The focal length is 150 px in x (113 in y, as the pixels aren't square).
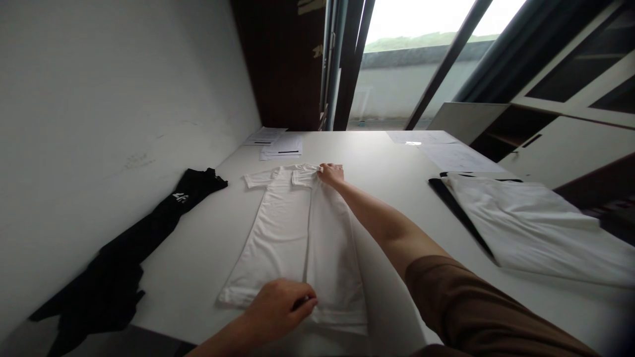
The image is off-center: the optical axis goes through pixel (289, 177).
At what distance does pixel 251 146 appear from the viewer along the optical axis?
92.3 centimetres

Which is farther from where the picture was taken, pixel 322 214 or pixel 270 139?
pixel 270 139

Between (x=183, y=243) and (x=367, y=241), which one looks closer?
(x=367, y=241)

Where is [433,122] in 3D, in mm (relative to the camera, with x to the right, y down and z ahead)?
(1451, -743, 1562)

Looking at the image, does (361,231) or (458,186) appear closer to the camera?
(361,231)

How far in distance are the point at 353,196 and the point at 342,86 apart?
1.848 metres

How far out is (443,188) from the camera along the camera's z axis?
0.520 meters

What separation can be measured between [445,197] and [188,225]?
828 mm

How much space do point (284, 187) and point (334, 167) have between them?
21.2cm

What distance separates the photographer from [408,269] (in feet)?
0.732

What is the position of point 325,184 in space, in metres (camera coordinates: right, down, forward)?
(0.132, 0.036, 0.574)

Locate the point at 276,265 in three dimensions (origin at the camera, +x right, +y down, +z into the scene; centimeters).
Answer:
(-3.1, 27.6, 36.7)

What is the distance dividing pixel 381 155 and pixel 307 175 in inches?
15.92

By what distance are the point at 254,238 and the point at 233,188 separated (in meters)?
0.284

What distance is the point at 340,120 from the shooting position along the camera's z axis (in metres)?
1.923

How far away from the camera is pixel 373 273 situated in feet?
1.089

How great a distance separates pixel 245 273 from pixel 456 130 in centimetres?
222.7

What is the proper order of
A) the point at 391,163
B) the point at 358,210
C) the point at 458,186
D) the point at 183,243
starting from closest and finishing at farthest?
1. the point at 358,210
2. the point at 183,243
3. the point at 458,186
4. the point at 391,163

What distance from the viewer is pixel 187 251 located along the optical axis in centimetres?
41.2

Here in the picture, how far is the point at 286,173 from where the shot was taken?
0.665 m

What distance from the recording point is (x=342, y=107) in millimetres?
1795

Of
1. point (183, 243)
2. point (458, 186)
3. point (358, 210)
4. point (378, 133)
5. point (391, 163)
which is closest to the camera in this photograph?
point (358, 210)

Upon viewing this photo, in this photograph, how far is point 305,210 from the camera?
1.603 feet
